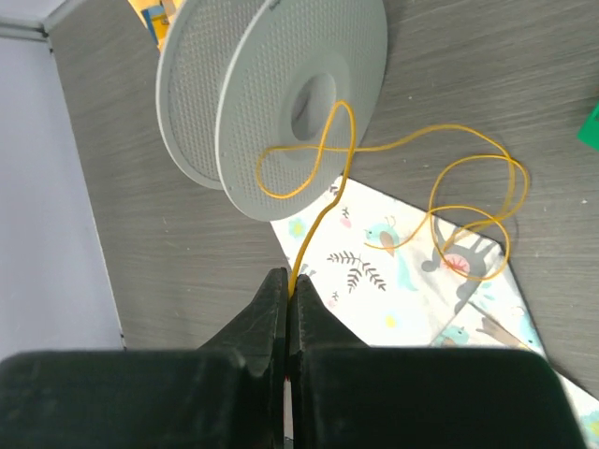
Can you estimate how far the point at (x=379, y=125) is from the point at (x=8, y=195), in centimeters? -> 74.0
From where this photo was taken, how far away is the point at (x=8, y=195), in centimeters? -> 77.0
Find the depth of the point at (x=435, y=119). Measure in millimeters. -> 363
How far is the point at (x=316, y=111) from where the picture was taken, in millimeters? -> 323
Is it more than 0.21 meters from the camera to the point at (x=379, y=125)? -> Yes
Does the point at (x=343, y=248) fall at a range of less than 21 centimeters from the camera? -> No
